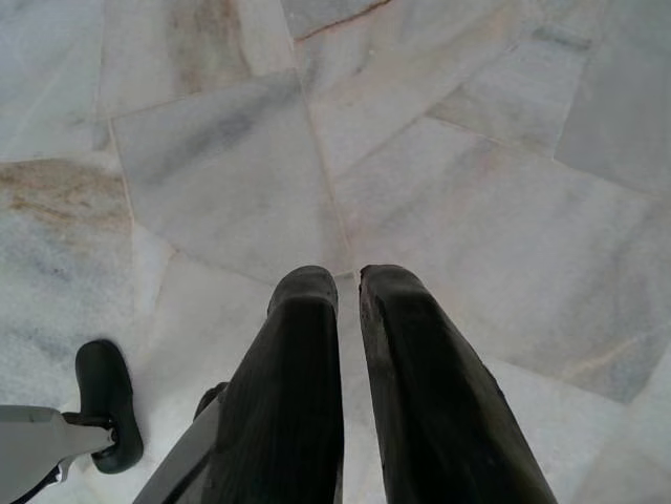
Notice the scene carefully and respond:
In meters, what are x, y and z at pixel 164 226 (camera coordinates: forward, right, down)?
(0.668, -0.268, -0.034)

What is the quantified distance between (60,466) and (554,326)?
2.272ft

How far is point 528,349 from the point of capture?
66.3 centimetres

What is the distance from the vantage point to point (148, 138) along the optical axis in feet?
2.23

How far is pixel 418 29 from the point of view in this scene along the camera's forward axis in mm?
689

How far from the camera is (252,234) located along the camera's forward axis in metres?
0.67

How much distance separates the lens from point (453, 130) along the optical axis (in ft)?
2.23

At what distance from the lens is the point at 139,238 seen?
0.67m

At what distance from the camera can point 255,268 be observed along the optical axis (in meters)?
0.67

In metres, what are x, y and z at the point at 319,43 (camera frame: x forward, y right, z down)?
(0.685, -0.024, -0.331)

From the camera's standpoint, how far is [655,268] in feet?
2.20

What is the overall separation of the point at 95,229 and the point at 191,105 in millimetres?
248

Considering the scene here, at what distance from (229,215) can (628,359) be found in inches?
26.36

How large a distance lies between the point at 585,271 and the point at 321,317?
2.381 ft

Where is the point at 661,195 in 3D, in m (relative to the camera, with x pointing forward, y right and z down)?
(0.678, 0.528, -0.084)

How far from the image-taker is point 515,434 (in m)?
0.06

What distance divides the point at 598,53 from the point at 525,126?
0.17 m

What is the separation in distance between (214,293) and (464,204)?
420 mm
